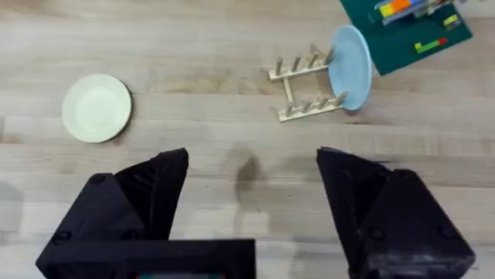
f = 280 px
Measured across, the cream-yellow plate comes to 116 mm.
